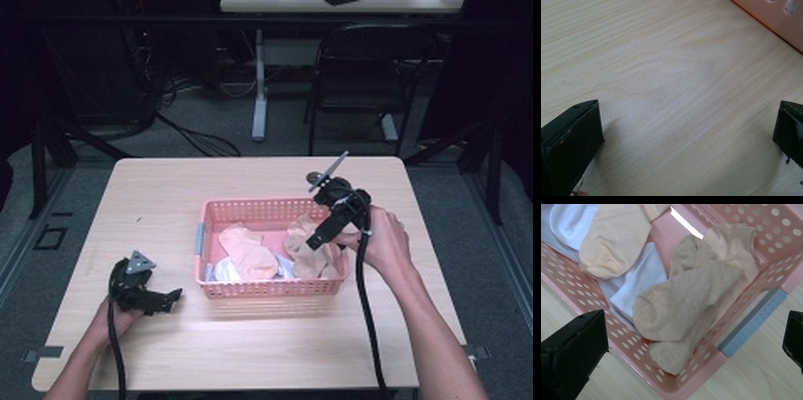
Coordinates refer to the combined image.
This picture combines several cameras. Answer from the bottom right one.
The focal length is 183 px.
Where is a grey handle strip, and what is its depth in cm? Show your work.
Location: (752, 324)
Endpoints: (723, 352), (781, 290)
Apparent size = √((781 - 723)² + (352 - 290)²) = 85 px
Actual size ≈ 7.8 cm
Distance = focal length × actual size / apparent size = 183 × 7.8 / 85 = 16.8 cm
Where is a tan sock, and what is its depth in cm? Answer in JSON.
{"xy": [689, 304], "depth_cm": 20.6}
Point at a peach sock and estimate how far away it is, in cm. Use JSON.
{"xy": [614, 237], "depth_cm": 22.7}
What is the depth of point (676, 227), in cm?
25.1
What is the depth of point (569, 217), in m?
0.24
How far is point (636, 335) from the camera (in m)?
0.22
